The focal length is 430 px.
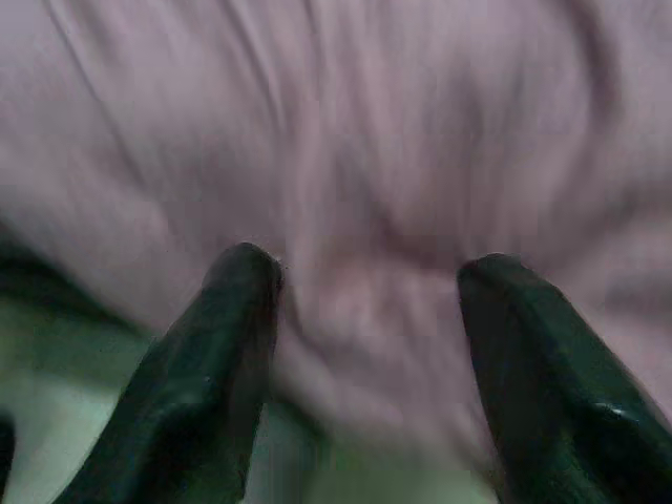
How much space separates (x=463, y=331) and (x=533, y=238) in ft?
0.087

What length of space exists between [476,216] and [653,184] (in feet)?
0.112

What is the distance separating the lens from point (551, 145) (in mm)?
88

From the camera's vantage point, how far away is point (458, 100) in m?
0.087

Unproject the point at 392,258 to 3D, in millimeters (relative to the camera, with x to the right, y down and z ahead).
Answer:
(13, 2, 103)

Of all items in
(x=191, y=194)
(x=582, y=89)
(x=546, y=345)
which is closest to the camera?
(x=546, y=345)

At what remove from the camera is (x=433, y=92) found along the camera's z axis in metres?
0.087

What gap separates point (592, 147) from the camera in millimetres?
86

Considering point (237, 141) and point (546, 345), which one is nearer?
point (546, 345)

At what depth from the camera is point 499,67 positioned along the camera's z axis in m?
0.084

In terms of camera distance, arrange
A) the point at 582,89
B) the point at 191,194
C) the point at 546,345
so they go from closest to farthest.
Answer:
the point at 546,345 < the point at 582,89 < the point at 191,194

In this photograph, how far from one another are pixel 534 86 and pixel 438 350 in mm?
60

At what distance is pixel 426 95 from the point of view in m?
0.088

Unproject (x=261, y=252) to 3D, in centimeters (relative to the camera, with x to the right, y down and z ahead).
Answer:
(-1.6, 0.1, 9.0)

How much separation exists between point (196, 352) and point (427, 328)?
5.8 centimetres

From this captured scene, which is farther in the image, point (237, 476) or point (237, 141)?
point (237, 141)

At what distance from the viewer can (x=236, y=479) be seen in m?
0.068

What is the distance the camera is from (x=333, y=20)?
0.290ft

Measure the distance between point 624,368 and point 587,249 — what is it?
39 millimetres

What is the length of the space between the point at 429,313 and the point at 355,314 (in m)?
0.018

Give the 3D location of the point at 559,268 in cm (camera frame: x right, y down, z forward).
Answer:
(5.1, 0.4, 9.7)

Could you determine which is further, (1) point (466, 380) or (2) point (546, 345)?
(1) point (466, 380)

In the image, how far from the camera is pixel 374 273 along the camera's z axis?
0.104 metres
